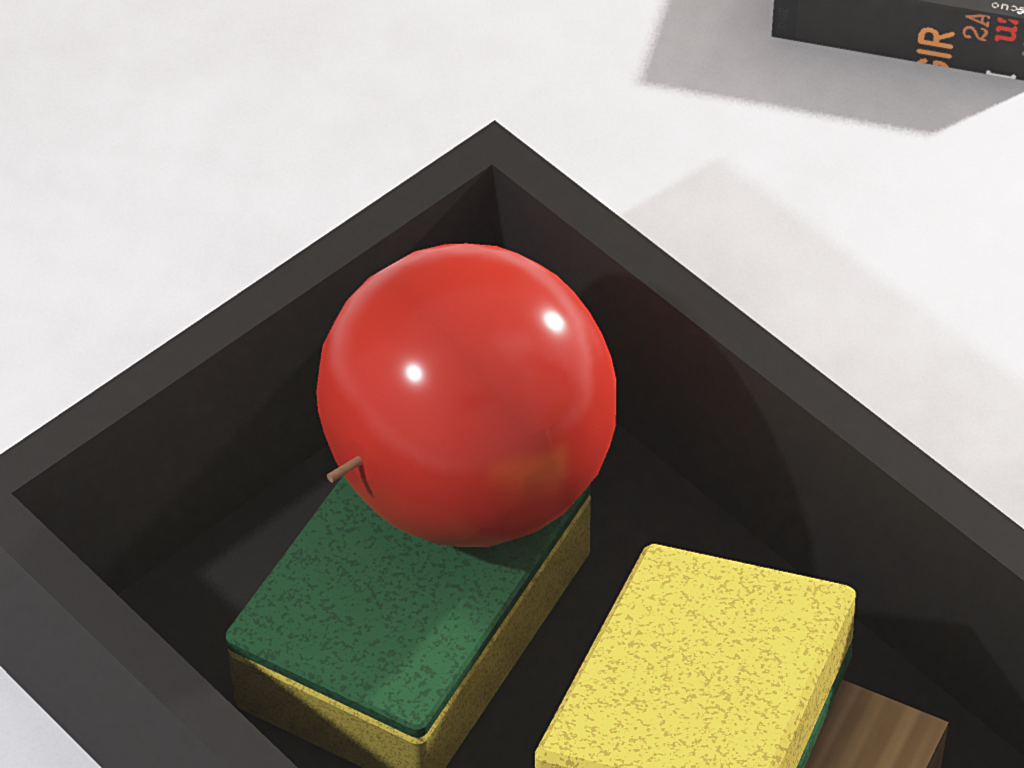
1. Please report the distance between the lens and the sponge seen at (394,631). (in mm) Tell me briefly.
Maybe 855mm.
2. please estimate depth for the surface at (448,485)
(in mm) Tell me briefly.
Maybe 820mm.
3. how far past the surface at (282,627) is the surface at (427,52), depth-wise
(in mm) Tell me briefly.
193mm, approximately.
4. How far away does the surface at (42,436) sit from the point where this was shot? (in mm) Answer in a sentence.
Its depth is about 852mm.
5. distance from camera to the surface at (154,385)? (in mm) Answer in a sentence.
The camera is 863mm from the surface at (154,385).
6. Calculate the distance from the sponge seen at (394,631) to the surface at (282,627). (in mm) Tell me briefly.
Straight line: 31mm.
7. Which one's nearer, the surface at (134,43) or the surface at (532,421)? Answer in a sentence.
The surface at (532,421) is closest.
